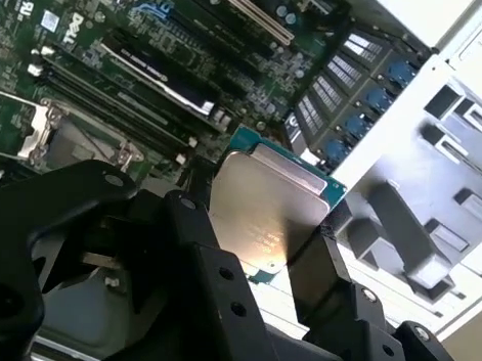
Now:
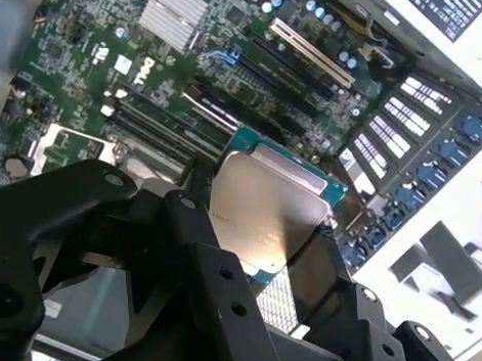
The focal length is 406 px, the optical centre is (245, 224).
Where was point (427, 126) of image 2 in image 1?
[359, 76]
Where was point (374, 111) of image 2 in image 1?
[318, 73]
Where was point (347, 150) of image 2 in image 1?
[293, 116]
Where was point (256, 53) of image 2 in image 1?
[189, 9]
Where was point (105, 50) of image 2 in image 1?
[30, 5]
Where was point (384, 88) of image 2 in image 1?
[327, 47]
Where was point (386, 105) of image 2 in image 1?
[329, 65]
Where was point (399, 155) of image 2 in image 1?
[332, 110]
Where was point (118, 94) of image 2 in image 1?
[43, 52]
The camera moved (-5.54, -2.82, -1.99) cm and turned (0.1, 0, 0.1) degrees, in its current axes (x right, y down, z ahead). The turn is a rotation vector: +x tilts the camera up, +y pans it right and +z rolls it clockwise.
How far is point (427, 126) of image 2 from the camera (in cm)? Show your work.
Same point in image 1: (359, 76)
Lens distortion: small
Corrected for the turn = (359, 76) rotated by (-0.1, 0, -0.1) degrees = (359, 77)
Disparity in x = 359 - 427 = -68 px
Pixels from centre = 359 - 245 = 114 px
Depth = (focal length × move right - pixels from centre × move ahead) / disparity = (406 × (-5.54) - 114 × (-1.99)) / (-68) = (-2249.24 - (-226.86)) / (-68) = -2022.38 / (-68) = 29.7 cm
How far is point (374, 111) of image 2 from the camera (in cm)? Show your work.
Same point in image 1: (318, 73)
Lens distortion: small
Corrected for the turn = (318, 73) rotated by (-0.1, 0, -0.1) degrees = (318, 74)
Disparity in x = 318 - 374 = -56 px
Pixels from centre = 318 - 245 = 73 px
Depth = (focal length × move right - pixels from centre × move ahead) / disparity = (406 × (-5.54) - 73 × (-1.99)) / (-56) = (-2249.24 - (-145.27)) / (-56) = -2103.97 / (-56) = 37.6 cm
